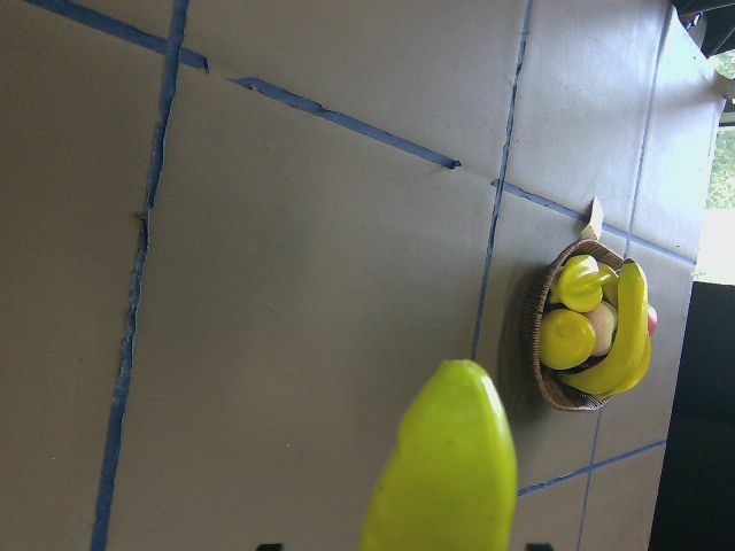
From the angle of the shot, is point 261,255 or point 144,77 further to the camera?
point 261,255

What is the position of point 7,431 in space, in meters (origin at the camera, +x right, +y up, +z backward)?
(-0.208, -0.088, -0.307)

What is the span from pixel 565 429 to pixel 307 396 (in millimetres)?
514

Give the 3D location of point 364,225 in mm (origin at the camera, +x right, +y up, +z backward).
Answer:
(-3, 48, -481)

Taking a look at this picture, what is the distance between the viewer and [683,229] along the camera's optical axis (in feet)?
3.580

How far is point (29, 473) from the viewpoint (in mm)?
317

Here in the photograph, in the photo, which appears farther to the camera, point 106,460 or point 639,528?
point 639,528

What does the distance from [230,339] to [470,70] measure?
0.372m

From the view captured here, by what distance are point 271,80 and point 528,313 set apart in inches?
16.67

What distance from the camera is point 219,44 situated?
1.210 ft

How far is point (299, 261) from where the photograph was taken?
436mm

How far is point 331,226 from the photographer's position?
1.494 feet

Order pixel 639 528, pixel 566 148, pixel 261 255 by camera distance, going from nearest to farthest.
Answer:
pixel 261 255 → pixel 566 148 → pixel 639 528

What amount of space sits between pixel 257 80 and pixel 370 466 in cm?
36.4

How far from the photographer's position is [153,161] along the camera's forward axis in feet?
1.137

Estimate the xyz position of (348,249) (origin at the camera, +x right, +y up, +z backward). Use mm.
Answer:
(-17, 26, -472)

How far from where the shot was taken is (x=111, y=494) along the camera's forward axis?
353 mm

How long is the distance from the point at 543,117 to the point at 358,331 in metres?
0.382

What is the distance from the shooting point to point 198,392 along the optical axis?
1.273 feet

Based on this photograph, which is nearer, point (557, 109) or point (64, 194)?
point (64, 194)

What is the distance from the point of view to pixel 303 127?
42.5cm

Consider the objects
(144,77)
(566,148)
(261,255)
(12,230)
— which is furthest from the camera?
(566,148)

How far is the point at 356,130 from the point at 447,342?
0.831ft
